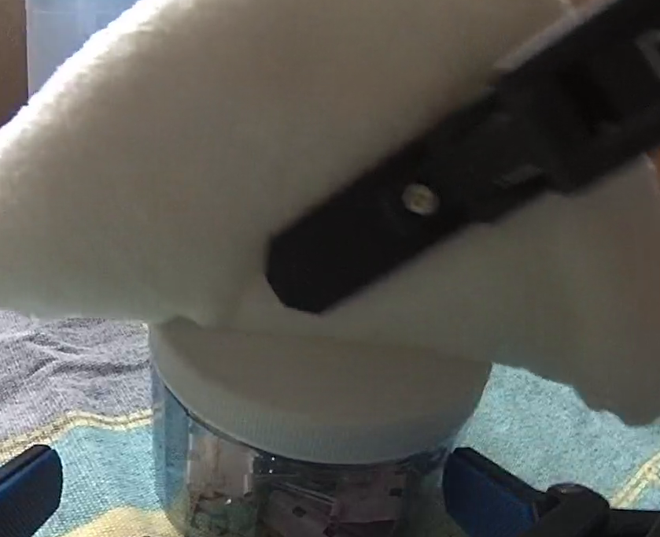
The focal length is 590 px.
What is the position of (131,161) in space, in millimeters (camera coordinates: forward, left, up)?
(107, 37, 21)

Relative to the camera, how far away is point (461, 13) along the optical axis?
9.4 centimetres

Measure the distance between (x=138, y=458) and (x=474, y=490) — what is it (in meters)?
0.122

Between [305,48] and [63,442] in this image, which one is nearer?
[305,48]

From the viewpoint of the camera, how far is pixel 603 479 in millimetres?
216

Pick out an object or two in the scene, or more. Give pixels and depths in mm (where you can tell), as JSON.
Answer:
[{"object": "clear jar", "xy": [300, 491]}, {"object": "folded white towel", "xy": [260, 137], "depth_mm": 105}, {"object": "white screw lid", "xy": [315, 389], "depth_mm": 120}]

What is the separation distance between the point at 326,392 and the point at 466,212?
0.048m

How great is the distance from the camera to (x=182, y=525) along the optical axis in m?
0.155

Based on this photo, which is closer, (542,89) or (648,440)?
(542,89)

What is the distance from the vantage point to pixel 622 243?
0.341 feet

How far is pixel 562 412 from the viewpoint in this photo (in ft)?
0.824

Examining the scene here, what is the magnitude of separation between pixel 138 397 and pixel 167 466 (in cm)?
7.5

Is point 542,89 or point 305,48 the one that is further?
point 305,48

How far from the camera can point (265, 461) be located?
0.124 metres

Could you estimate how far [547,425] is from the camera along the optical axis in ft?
0.793

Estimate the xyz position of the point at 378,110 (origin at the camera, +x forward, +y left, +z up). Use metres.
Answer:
(0.101, -0.009, 0.028)

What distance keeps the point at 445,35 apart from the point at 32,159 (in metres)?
0.083

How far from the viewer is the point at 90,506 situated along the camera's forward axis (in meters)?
0.163
